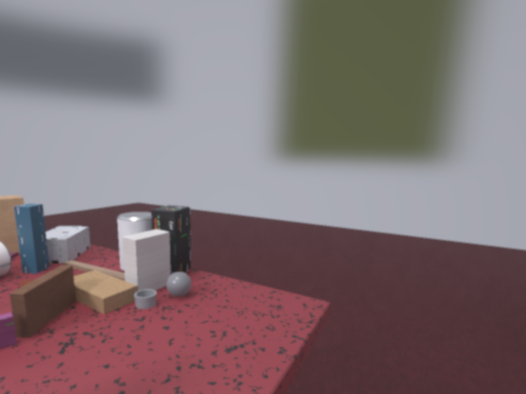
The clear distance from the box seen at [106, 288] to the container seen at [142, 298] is 0.6 cm.
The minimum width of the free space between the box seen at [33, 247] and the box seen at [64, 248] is 1.9 cm.
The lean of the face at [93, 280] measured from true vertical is 90 degrees.
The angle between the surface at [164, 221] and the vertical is 0 degrees.
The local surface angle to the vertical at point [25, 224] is 0 degrees.
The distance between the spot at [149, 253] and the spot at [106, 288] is 8.3 cm.
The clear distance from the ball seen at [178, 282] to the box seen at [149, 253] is 2.6 cm.
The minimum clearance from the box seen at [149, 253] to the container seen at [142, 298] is 1.3 cm.
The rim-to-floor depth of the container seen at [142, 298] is 1.5 cm.
